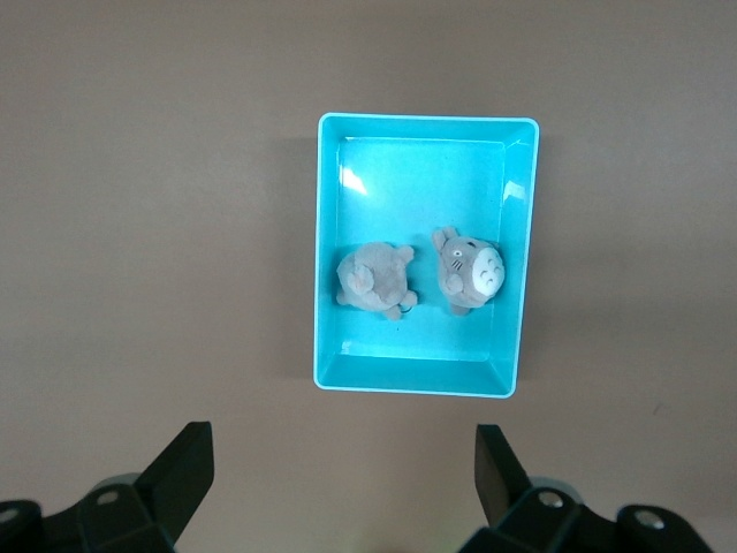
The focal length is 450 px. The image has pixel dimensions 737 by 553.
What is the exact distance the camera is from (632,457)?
64.6 cm

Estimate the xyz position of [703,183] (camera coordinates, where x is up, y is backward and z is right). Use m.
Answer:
(0.129, -0.582, 0.436)

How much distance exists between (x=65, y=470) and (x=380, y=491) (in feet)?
1.603

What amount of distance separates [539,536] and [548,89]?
0.598 m

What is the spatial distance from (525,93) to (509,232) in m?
0.182

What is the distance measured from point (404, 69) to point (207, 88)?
0.261 metres

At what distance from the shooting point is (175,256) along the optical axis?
626 millimetres

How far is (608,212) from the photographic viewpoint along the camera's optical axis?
593 mm

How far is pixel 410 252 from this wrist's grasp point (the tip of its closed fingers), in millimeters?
439

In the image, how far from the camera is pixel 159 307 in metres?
0.639

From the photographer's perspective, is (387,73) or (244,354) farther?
(244,354)

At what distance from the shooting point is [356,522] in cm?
67.9

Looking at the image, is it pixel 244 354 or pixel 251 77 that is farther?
pixel 244 354

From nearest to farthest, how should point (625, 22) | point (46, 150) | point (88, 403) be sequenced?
point (625, 22), point (46, 150), point (88, 403)

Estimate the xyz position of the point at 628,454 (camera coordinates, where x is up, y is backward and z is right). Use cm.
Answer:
(-25.2, -64.5, 37.3)

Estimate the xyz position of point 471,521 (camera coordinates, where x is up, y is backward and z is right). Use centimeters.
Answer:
(-36.3, -67.1, 15.1)

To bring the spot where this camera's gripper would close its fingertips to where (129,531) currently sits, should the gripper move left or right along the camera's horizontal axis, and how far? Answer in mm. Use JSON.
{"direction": "left", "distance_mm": 41}

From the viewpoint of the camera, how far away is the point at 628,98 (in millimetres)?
570

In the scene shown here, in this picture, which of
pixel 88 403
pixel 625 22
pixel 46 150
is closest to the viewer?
pixel 625 22

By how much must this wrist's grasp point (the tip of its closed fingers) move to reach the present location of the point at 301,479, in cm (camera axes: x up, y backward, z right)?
(-23.8, -50.8, -9.7)

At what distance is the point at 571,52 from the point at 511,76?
0.262ft

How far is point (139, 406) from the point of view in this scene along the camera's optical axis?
663mm

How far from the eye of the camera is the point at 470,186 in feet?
1.961

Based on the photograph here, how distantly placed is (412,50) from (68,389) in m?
0.692

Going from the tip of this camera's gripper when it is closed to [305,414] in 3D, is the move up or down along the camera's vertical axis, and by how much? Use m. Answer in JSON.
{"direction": "down", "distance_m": 0.133}

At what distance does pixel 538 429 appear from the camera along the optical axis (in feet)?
2.114

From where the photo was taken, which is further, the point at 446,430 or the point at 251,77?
the point at 446,430
